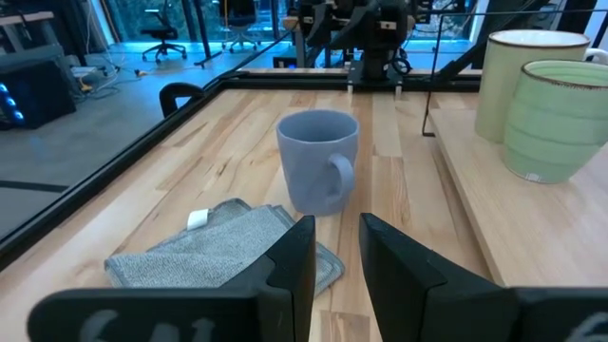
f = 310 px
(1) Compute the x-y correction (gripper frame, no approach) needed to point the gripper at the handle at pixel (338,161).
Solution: 19 mm right and 34 mm down.
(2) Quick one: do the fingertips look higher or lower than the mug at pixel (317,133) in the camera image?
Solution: Lower.
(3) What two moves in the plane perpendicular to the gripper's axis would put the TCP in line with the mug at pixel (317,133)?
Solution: 2 mm right and 26 mm down.
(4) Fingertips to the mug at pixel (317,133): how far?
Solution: Around 274 mm.
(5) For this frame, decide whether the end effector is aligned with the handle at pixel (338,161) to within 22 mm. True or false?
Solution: False.
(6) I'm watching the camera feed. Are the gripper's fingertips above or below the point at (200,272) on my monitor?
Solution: Above.
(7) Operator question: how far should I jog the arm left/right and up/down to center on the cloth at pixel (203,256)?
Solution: 104 mm left and 109 mm down.
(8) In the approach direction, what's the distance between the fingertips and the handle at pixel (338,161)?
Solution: Around 186 mm.
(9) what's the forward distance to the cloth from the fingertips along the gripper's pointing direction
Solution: Around 138 mm.
